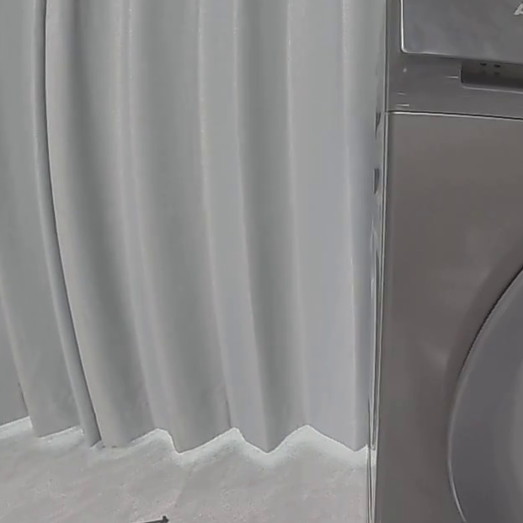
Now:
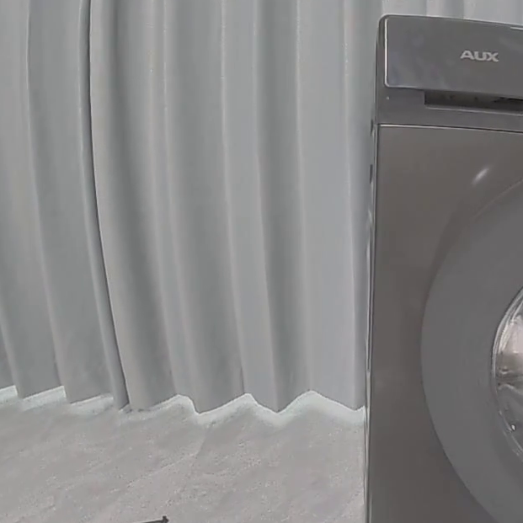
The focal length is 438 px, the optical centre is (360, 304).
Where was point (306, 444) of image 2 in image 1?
[299, 493]
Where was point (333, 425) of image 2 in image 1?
[331, 469]
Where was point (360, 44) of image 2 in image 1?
[362, 31]
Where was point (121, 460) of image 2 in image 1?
[89, 509]
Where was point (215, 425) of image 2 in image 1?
[196, 467]
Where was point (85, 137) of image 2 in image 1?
[40, 138]
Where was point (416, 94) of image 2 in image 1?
[448, 66]
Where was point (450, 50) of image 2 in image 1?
[499, 2]
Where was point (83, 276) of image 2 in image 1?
[45, 298]
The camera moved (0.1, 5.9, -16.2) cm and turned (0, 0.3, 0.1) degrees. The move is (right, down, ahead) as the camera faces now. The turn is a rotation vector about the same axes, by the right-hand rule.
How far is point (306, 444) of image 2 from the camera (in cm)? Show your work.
Match in image 1: (299, 493)
Lens distortion: too large to triangulate
Depth ≈ 105.1 cm
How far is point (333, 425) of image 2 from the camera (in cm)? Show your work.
Match in image 1: (331, 469)
Lens distortion: too large to triangulate
Depth ≈ 112.9 cm
